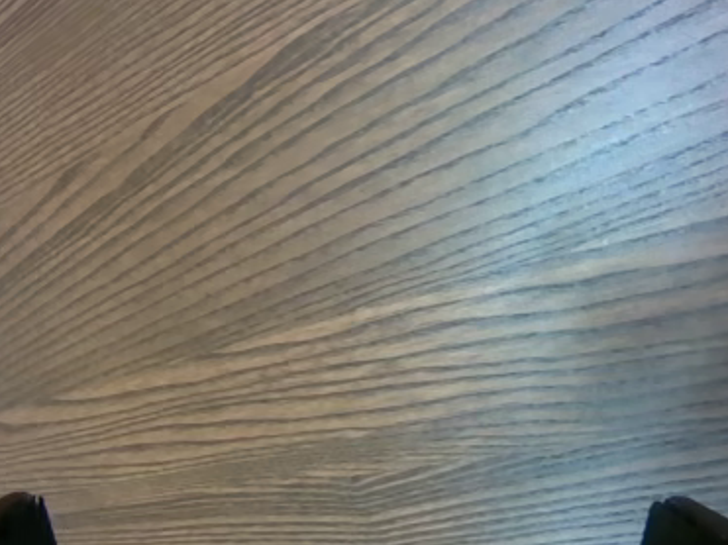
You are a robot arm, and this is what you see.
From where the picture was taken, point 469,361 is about 10.2 in away.
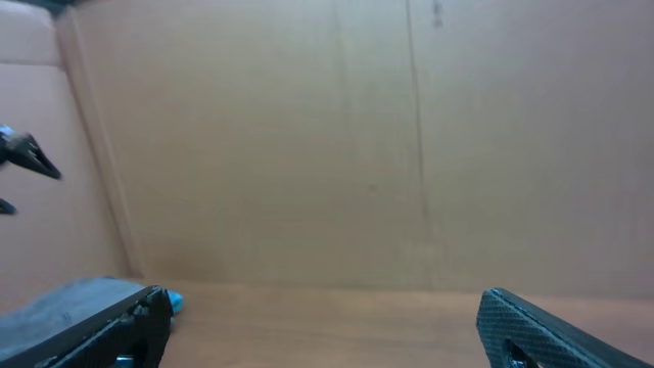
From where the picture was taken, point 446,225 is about 24.2 in away.
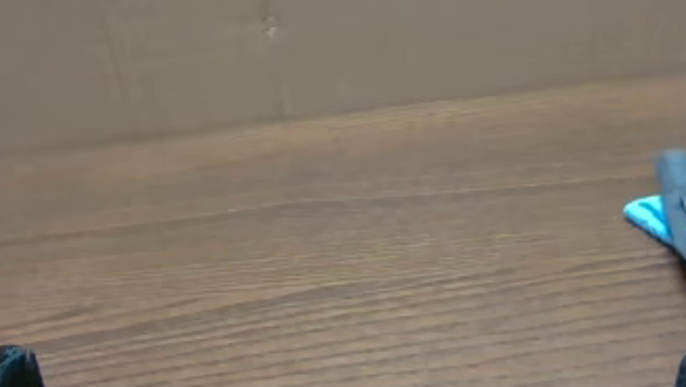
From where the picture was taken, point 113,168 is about 24.1 in away.
